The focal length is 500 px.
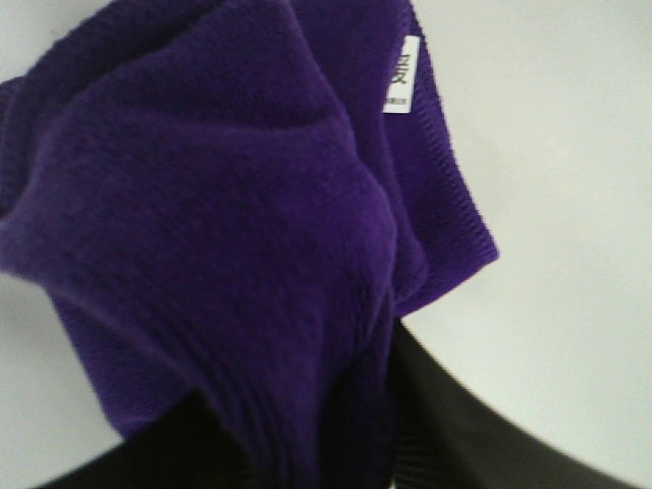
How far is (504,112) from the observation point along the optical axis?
20.3 centimetres

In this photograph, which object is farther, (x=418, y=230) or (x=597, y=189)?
(x=597, y=189)

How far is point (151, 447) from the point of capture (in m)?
0.068

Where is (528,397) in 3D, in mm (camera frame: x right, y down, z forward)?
(87, 75, 215)

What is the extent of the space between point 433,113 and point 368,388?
12.0 cm

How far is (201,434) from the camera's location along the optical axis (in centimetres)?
7.2

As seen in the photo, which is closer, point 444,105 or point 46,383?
point 46,383

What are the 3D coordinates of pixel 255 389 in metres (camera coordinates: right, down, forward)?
(-0.010, 0.025, 0.076)

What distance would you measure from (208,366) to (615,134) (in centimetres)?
20.7

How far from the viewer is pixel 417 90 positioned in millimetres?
183

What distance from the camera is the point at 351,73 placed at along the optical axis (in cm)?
16.4

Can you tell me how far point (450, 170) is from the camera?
18.6cm

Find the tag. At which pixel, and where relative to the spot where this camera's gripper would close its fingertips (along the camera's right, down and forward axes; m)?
[403, 73], offset (0.028, -0.084, 0.058)

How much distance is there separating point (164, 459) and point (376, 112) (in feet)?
0.420

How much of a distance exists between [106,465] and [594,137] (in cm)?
21.6

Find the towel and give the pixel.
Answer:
[224, 205]

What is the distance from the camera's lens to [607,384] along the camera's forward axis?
224mm

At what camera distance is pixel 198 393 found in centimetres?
8.4
